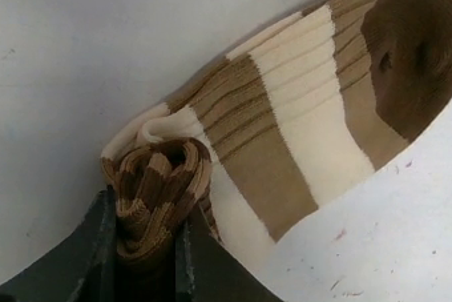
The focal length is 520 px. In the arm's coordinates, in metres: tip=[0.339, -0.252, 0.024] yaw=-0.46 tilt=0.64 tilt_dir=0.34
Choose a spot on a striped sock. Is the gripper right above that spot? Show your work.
Striped sock: pixel (310, 95)
Where the gripper would land: (133, 181)
Offset right in the picture ≈ 0.058 m
Offset up in the picture ≈ 0.023 m
Picture right, in the arm's axes = (cos(yaw), sin(yaw)) = (cos(-0.46), sin(-0.46)) = (0.896, -0.444)
Picture up, in the arm's axes = (-sin(yaw), cos(yaw)) = (0.444, 0.896)
Move = offset right * picture right + offset up * picture up = 0.058 * (0.896, -0.444) + 0.023 * (0.444, 0.896) = (0.062, -0.005) m
Goal = tip + move = (0.339, -0.252) + (0.062, -0.005) = (0.401, -0.257) m
Distance to move = sqrt(0.062^2 + (-0.005)^2) = 0.062 m
Lined up (within 0.02 m)? 0.062 >= 0.02, so no
